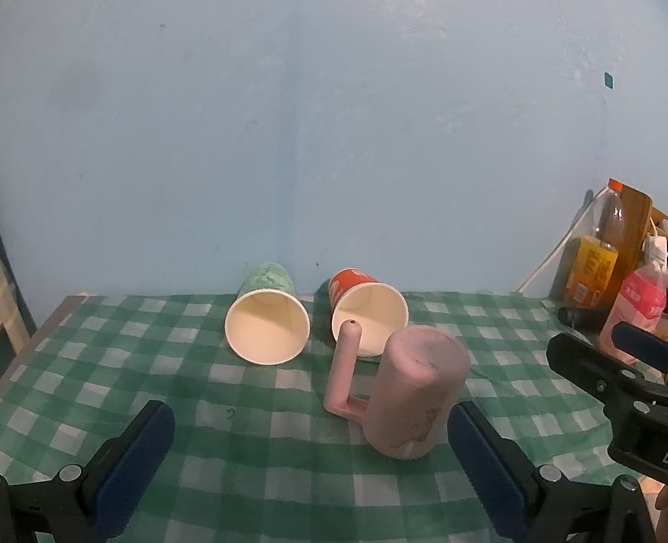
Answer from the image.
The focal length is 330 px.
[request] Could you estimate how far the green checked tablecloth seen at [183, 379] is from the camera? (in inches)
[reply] 12 inches
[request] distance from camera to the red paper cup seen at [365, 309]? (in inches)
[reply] 15 inches
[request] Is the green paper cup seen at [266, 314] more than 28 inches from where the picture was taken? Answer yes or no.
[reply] No
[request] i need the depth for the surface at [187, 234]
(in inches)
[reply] 17 inches
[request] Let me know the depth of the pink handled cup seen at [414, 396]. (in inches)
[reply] 9 inches
